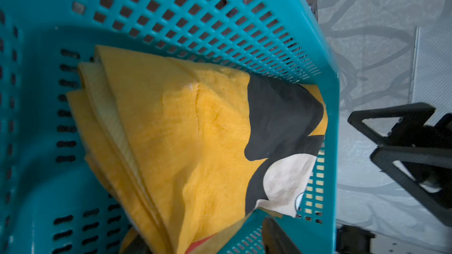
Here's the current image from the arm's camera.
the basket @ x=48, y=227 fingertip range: 0.096 meters
